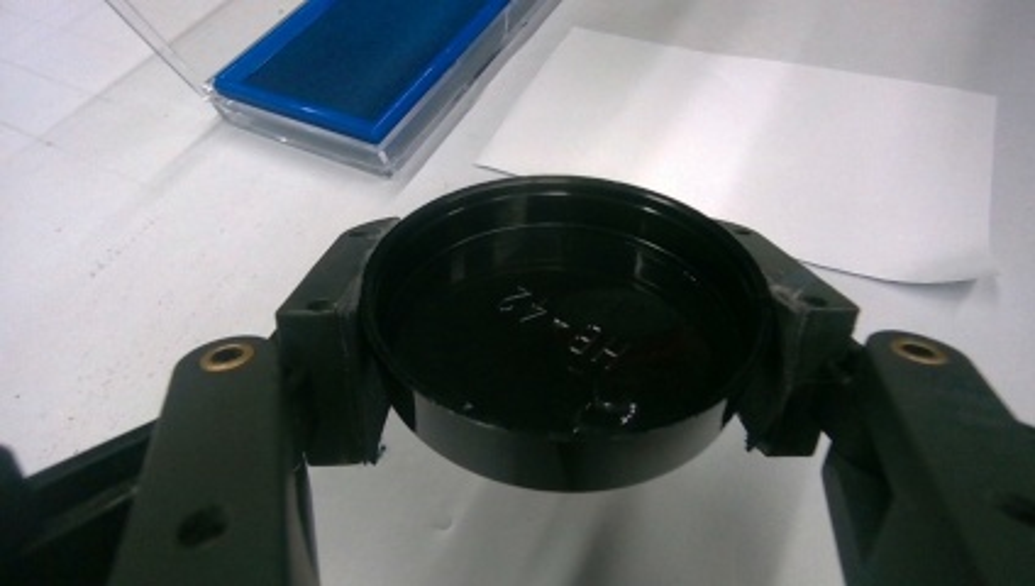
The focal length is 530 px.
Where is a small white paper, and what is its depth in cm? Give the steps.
Pixel: (770, 147)
Edge pixels: (507, 119), (992, 195)
Size in the image = √((992 - 507)² + (195 - 119)²) = 491 px
True size ≈ 15.1 cm
Depth = focal length × true size / size in the image = 530 × 15.1 / 491 = 16.3 cm
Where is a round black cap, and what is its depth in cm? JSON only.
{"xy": [569, 367], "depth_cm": 7.7}
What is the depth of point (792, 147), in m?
0.170
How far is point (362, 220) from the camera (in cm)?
17.6
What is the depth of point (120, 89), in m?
0.238
